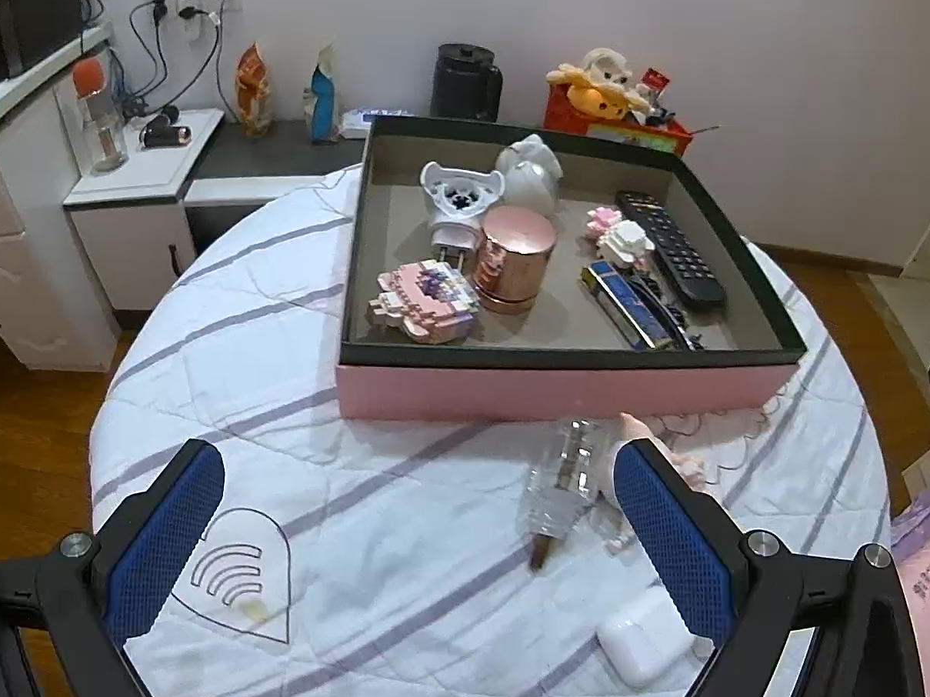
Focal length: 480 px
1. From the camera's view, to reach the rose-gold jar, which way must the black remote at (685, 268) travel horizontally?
left
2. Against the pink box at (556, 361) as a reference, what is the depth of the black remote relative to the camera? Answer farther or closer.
farther
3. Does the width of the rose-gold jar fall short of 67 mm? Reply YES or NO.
YES
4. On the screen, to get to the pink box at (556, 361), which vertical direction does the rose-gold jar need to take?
down
